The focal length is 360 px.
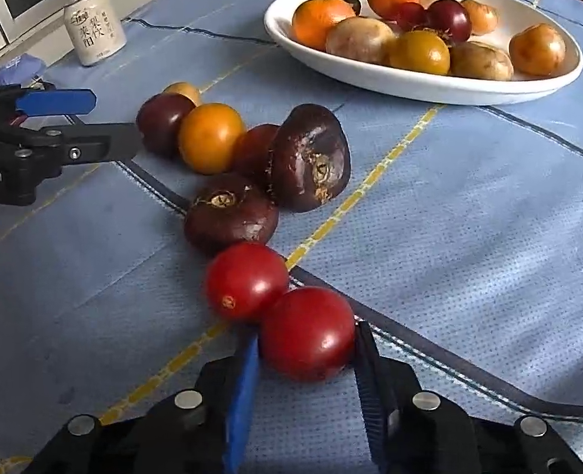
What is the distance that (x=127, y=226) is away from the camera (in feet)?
0.60

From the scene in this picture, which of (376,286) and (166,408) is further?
(376,286)

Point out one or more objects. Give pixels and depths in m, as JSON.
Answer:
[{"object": "white oval plate", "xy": [425, 90], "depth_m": 0.176}, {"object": "red cherry tomato", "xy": [308, 333], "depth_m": 0.107}, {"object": "dark brown wrinkled fruit", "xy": [232, 212], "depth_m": 0.150}, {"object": "blue checked tablecloth", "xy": [513, 252], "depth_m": 0.139}, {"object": "orange citrus", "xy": [211, 137], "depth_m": 0.173}, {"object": "deep purple plum", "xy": [164, 121], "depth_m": 0.191}]

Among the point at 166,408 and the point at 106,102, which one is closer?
the point at 166,408

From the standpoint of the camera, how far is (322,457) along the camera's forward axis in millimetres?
103

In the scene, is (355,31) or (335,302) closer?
(335,302)

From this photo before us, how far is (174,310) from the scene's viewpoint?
0.480 feet

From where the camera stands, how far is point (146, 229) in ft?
0.58

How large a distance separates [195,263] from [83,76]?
341 millimetres

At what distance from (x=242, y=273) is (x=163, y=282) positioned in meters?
0.05

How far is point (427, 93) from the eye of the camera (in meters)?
0.18

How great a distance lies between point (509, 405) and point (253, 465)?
0.305 feet

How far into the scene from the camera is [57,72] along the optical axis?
37.7 centimetres

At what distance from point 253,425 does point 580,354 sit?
0.431 feet

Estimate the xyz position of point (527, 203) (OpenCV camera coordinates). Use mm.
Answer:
(118, -17, 154)

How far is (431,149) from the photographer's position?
0.18 m

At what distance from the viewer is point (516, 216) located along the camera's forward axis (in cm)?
15.1

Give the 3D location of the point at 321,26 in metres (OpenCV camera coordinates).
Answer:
(0.019, -0.147, 0.221)
